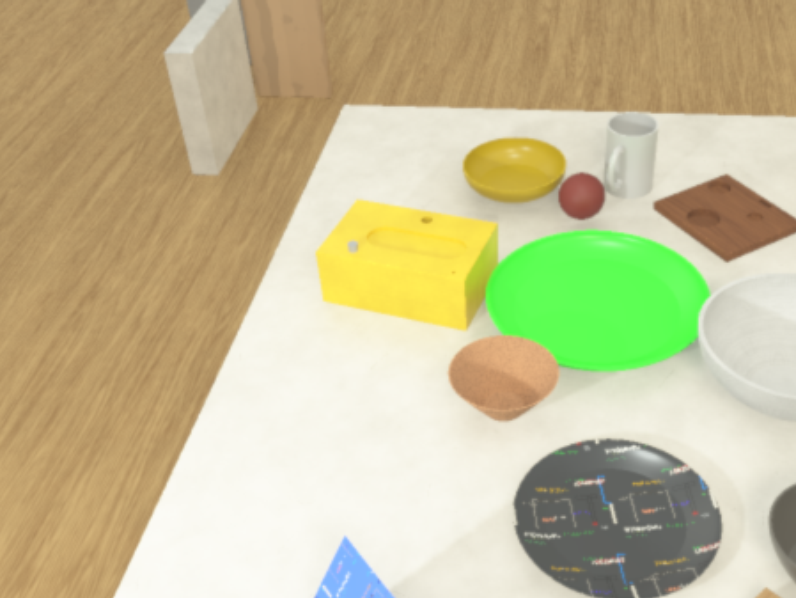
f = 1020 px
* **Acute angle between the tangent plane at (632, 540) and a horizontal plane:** 0°
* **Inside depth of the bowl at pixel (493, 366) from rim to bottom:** 1.9 inches
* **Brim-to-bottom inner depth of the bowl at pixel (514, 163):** 1.2 inches
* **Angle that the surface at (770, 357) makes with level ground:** 35°
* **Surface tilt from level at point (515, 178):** 0°
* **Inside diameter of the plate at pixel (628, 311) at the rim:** 9.7 inches
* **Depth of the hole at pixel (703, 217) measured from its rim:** 0.4 inches
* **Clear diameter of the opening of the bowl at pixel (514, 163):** 5.3 inches
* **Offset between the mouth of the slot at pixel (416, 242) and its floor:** 0.2 inches
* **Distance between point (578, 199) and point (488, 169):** 7.1 inches
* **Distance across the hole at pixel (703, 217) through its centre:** 1.7 inches
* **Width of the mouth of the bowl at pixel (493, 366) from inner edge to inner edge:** 4.3 inches
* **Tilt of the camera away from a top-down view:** 52°
